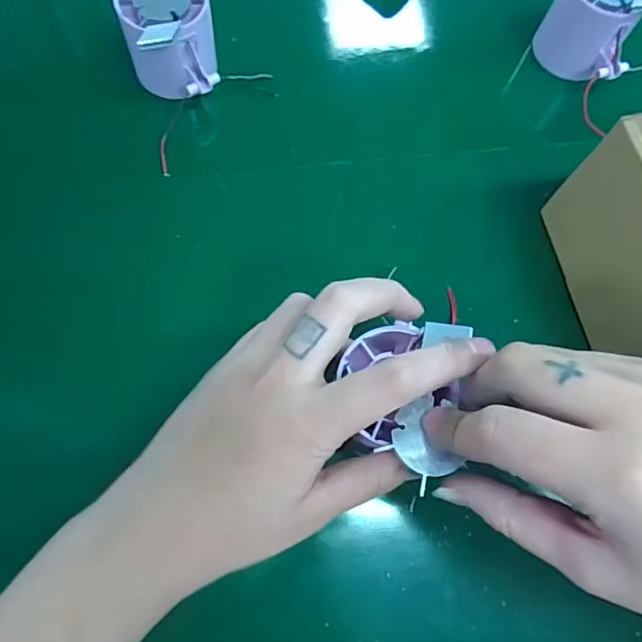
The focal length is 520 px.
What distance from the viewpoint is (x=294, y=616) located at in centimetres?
23.9

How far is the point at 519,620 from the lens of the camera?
24.5 cm

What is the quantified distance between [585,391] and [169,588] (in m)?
0.167

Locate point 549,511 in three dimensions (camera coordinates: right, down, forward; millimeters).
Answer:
(79, 66, 181)

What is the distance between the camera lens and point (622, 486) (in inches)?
5.85

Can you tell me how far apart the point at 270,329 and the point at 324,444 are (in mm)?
62

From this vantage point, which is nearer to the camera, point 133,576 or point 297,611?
point 133,576

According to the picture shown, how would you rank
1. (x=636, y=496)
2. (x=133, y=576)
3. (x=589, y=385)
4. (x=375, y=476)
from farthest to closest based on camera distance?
(x=375, y=476)
(x=133, y=576)
(x=589, y=385)
(x=636, y=496)

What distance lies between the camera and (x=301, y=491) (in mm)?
203

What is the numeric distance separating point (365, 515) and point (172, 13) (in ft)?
0.983

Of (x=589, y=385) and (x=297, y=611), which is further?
(x=297, y=611)

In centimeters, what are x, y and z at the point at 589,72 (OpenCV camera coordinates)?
(18.3, -16.9, 36.9)

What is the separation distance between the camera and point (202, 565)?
20.2 cm

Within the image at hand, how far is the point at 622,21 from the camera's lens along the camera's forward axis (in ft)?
1.115

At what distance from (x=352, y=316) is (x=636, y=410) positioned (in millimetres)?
101

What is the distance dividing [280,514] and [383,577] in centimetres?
8.1

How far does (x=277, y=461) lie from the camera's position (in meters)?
0.195

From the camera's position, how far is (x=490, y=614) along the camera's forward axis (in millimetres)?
245

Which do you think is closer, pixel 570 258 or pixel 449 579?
pixel 449 579

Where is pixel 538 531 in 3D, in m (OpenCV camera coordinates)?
(0.076, 0.074, 0.183)

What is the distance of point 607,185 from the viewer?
26.4 centimetres

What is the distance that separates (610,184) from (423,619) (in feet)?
0.747

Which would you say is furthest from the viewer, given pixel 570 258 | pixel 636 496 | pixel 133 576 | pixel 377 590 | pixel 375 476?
pixel 570 258
